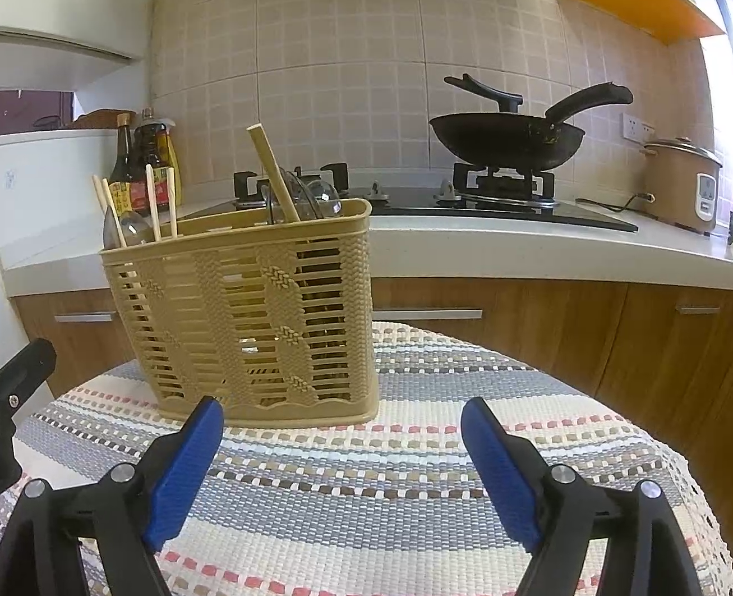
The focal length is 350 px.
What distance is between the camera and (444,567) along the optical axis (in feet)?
0.431

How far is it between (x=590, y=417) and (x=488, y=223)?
23.5cm

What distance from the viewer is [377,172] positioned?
860 millimetres

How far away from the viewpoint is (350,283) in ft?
0.634

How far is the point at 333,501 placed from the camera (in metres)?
0.175

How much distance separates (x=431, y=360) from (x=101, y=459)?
0.966 feet

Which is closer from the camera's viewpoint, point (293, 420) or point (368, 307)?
point (368, 307)

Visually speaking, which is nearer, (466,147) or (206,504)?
(206,504)

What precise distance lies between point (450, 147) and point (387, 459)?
0.578 meters

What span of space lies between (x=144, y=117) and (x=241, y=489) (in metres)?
0.914

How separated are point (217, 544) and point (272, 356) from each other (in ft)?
0.403

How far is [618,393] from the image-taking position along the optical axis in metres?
0.433

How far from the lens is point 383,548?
0.145m

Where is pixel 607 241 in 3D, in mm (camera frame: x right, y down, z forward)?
(278, -68, 322)

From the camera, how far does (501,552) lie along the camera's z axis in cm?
13.4

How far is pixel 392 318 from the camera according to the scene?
37.0 centimetres

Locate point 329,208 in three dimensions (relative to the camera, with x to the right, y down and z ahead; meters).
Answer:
(-0.025, -0.062, 0.232)

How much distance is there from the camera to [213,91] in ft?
2.517

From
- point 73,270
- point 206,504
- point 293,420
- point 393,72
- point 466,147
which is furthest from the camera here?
point 393,72

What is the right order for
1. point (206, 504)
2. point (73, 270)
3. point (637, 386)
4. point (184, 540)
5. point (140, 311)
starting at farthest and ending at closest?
point (637, 386) > point (73, 270) > point (140, 311) > point (206, 504) > point (184, 540)

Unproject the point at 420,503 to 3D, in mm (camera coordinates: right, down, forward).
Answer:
(33, 117, 171)

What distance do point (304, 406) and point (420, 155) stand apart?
31.04 inches

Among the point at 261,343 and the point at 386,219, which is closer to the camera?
the point at 261,343
